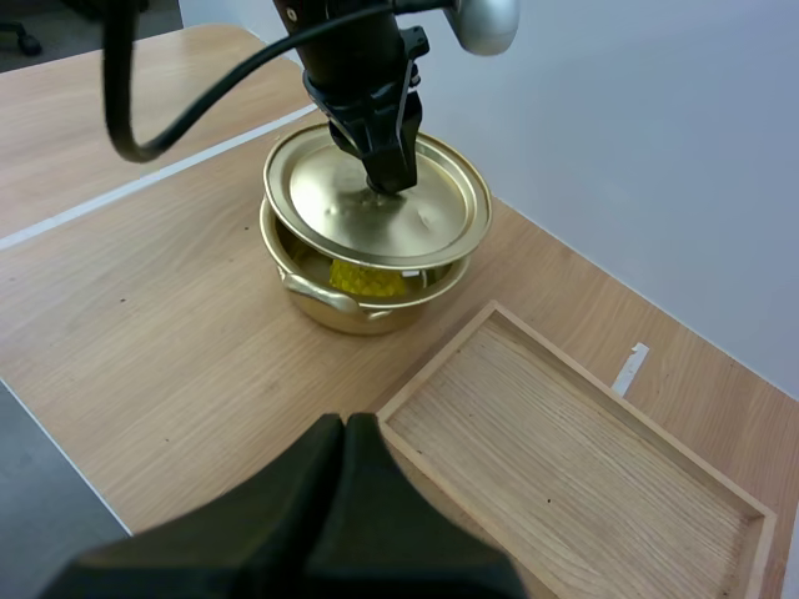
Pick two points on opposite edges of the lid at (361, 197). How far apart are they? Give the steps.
Physical size ≈ 16.5 cm
Endpoints: (267, 189), (489, 209)
Size in the image = √((489 - 267)² + (209 - 189)²) = 223 px
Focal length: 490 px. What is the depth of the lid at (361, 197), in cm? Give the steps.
Depth = focal length · physical size / size in the image = 490 · 16.5 / 223 = 36.3 cm
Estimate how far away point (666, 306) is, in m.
0.48
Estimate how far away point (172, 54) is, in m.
0.59
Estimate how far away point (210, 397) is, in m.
0.34
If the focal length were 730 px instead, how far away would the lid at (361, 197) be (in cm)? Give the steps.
Depth = focal length · physical size / size in the image = 730 · 16.5 / 223 = 54.0 cm
